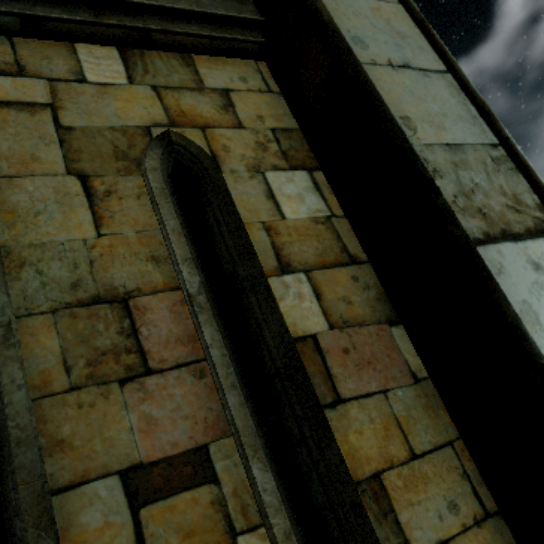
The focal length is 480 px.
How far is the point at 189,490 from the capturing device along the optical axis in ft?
5.06

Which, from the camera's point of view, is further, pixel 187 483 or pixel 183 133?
pixel 183 133

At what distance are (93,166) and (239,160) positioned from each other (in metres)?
0.72

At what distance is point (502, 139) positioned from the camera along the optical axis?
96.4 inches

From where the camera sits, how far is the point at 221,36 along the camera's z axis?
9.71ft

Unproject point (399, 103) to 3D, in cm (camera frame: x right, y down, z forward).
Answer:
(60, -78, 233)

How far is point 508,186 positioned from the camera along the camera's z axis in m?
2.26

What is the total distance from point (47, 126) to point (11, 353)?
3.69 ft

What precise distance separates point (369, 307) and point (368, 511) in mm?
933

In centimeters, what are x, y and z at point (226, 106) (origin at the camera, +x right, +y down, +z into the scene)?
(-25, -89, 275)

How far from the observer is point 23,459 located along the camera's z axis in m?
1.42

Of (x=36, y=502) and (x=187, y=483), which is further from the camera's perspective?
(x=187, y=483)

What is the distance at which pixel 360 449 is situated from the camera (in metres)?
1.83

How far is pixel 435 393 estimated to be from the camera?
2.11 metres

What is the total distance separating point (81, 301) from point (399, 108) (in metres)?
1.65

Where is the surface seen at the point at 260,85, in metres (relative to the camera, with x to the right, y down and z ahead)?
(-0.06, -1.08, 2.96)

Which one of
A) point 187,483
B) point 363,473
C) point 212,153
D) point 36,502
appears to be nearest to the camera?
point 36,502

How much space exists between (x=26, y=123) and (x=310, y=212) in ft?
4.41

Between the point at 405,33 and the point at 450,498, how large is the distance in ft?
7.88

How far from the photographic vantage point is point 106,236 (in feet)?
6.59

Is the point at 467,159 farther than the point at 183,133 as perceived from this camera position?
No

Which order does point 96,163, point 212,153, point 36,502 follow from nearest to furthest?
point 36,502 < point 96,163 < point 212,153

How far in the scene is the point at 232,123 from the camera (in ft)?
8.80
